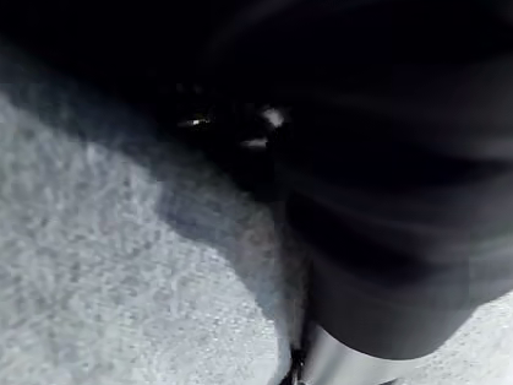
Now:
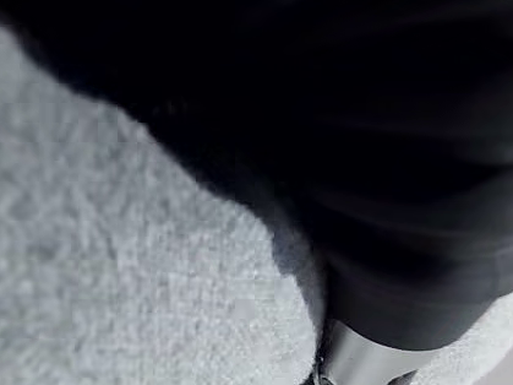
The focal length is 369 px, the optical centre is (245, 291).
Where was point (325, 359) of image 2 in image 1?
on the gripper
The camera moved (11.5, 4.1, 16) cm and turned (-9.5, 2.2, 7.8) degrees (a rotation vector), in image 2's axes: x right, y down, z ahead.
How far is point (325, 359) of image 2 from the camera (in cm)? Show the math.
Match in image 1: it moves with the camera, so can't triangulate
Depth: about 8.9 cm
